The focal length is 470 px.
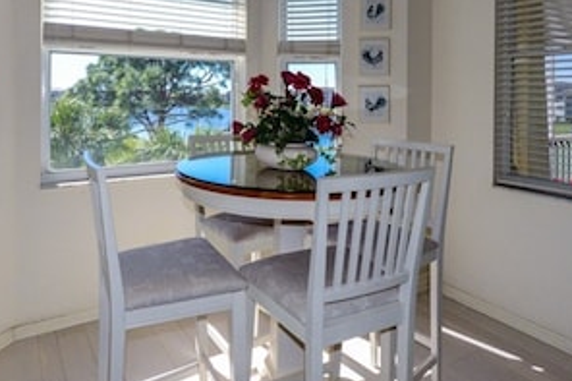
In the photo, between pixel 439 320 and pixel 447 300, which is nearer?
pixel 439 320

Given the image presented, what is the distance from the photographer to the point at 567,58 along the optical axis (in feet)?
8.11

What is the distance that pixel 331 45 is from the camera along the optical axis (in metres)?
3.04

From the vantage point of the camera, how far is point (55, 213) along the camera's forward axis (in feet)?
8.31

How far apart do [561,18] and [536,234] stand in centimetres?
116

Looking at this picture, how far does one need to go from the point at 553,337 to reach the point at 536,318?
0.12 m

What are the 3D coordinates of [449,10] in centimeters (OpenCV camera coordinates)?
(103, -117, 294)

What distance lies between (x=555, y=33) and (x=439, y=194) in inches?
48.4

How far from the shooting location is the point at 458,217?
10.3 ft

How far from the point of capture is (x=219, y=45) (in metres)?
2.94

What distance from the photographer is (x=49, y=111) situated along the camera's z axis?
8.16 ft

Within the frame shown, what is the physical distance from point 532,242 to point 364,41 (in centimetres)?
151

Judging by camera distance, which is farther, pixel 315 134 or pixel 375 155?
pixel 375 155

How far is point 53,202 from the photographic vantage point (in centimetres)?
252

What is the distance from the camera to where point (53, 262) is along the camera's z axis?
2566 millimetres

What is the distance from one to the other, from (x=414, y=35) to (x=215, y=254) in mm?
2031

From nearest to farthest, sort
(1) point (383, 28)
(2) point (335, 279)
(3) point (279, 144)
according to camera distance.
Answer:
1. (2) point (335, 279)
2. (3) point (279, 144)
3. (1) point (383, 28)

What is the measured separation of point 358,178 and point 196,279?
618mm

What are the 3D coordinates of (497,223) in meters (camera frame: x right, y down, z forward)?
(1.22, 0.16, 2.90)

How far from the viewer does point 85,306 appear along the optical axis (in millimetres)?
2712

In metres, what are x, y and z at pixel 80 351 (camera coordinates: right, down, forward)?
(-1.04, 0.78, 2.42)

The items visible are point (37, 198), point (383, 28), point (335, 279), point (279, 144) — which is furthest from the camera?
point (383, 28)

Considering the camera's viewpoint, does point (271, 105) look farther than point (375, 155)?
No
